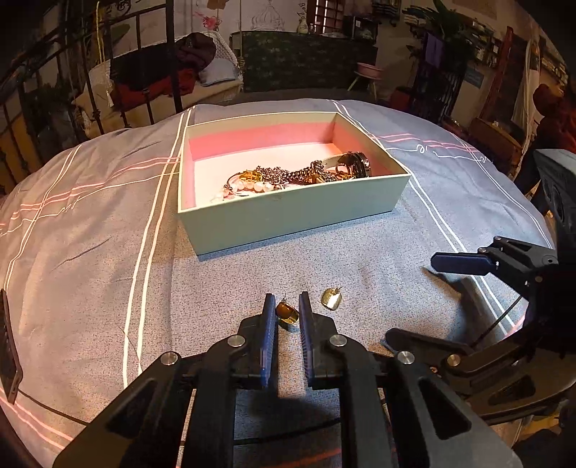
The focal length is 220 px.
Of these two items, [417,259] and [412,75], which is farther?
[412,75]

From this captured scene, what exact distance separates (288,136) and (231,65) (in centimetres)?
141.9

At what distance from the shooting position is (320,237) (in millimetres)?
185

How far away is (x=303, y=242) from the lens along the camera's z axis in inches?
7.11

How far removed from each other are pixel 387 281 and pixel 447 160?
1.090 feet

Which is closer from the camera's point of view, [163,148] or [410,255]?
[410,255]

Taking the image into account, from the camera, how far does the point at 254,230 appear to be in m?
0.168

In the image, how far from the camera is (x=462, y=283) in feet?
0.524

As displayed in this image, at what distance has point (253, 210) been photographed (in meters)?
0.151

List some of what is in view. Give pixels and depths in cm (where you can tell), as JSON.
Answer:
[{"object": "dark phone", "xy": [9, 355]}, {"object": "dark bangle", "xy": [355, 164]}, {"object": "amber earring", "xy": [287, 312], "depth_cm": 13.2}, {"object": "pale green box", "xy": [295, 212], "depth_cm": 16.9}]

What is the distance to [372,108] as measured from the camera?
0.407 m

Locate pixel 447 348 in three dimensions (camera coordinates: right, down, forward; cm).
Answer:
(8.1, 5.4, 8.1)

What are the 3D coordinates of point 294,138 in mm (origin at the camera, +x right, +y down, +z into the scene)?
(9, -140, 275)

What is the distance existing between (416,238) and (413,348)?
0.416ft

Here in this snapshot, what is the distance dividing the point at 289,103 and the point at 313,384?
18.98 inches

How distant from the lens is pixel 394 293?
0.154 m

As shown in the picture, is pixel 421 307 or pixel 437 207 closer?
pixel 421 307

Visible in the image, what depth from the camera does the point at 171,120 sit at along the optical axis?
334 mm
